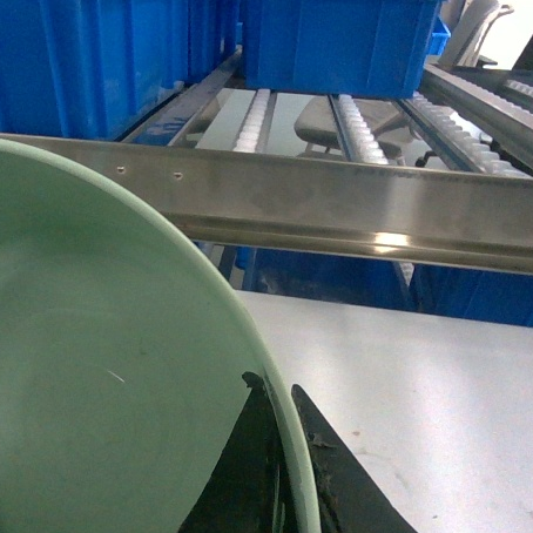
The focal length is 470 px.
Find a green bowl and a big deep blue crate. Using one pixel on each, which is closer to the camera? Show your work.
Green bowl: at (52, 352), depth ≈ 11.6 cm
Big deep blue crate: at (362, 47), depth ≈ 82.9 cm
Depths: 11.6 < 82.9
Closer: green bowl
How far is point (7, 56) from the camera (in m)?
0.422
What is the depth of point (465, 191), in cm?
44.4
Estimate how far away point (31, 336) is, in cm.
11.6
